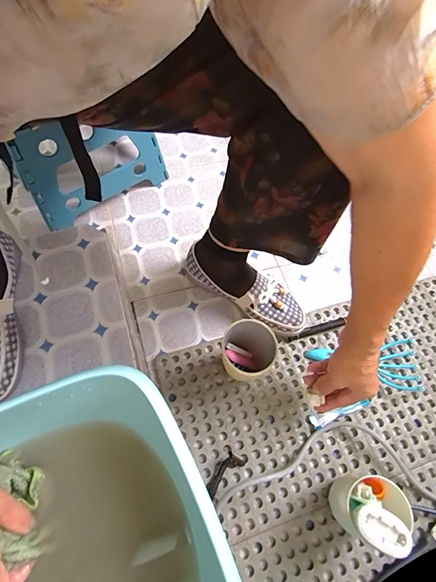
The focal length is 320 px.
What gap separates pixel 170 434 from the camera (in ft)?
0.991

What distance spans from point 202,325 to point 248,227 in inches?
9.06

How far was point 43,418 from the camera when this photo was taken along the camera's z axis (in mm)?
381

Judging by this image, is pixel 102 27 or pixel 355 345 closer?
pixel 102 27

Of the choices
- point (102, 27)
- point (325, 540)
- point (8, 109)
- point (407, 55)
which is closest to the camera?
point (102, 27)

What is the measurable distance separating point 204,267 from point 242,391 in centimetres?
22.0

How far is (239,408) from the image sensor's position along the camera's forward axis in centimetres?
52.2

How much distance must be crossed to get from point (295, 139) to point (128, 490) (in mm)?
405

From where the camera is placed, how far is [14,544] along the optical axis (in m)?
0.317

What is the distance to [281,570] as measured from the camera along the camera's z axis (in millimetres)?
436

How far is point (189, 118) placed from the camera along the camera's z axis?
34.4cm

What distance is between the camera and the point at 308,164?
306mm

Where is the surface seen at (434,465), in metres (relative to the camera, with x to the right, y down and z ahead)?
(0.339, 0.274, 0.499)

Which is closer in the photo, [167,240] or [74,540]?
[74,540]

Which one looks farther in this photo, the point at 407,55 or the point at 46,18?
the point at 407,55

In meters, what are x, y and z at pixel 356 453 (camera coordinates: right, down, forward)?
(0.219, 0.256, 0.502)

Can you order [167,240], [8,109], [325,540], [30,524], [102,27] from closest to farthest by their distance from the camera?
1. [102,27]
2. [8,109]
3. [30,524]
4. [325,540]
5. [167,240]

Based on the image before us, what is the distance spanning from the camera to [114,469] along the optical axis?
0.368 metres

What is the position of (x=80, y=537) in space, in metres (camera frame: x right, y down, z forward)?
(-0.148, 0.264, 0.341)

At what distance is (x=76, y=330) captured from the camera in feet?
1.497

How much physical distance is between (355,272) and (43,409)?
1.278 ft

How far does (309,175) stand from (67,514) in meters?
0.447

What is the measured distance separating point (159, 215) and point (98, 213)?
130 millimetres
